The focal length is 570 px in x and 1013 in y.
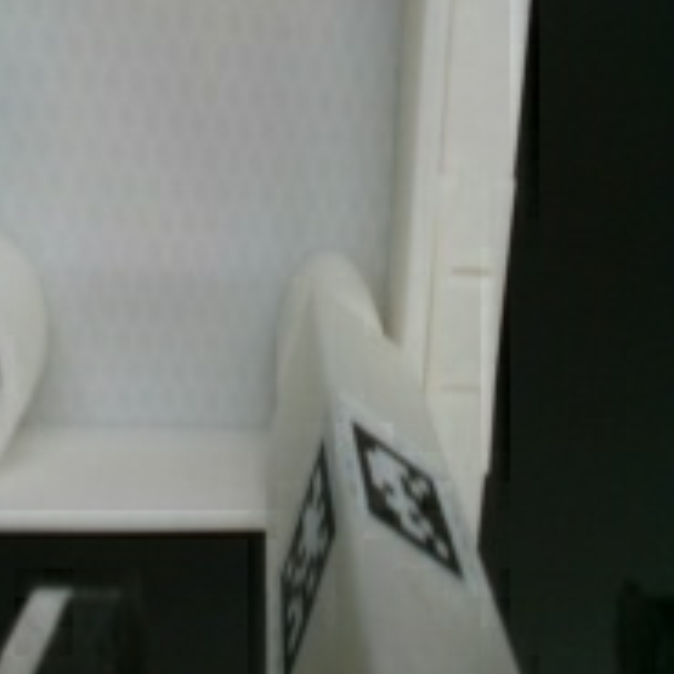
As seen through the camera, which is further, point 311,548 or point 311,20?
point 311,20

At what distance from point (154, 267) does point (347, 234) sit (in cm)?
6.0

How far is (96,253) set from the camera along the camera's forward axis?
0.575 feet

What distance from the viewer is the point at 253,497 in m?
0.174

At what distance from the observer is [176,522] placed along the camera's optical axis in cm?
16.9

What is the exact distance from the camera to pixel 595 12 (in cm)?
18.1

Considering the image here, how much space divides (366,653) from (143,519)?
10.7cm

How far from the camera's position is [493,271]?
16.2cm

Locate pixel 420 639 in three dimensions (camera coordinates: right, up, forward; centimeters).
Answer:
(1.2, -2.5, 8.5)

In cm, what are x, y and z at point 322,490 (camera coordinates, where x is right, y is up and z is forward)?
(-0.3, -1.6, 10.8)

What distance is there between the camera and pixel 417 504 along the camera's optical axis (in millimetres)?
108

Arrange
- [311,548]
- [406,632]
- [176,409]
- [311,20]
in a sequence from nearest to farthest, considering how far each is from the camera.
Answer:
[406,632] → [311,548] → [311,20] → [176,409]

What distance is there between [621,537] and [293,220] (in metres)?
0.146

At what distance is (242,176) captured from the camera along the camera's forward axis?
17.6cm

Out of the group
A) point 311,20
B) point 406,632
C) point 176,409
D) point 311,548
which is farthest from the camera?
point 176,409

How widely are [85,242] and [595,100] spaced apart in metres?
0.162

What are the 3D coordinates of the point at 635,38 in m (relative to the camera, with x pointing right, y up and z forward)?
(0.096, 0.054, 0.184)

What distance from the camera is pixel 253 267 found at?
0.182 meters

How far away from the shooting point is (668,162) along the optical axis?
0.194m

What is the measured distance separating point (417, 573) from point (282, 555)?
2.8cm

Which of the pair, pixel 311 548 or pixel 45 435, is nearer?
pixel 311 548

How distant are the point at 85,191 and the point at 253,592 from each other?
0.096 metres

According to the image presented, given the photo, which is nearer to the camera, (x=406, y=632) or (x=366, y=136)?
(x=406, y=632)
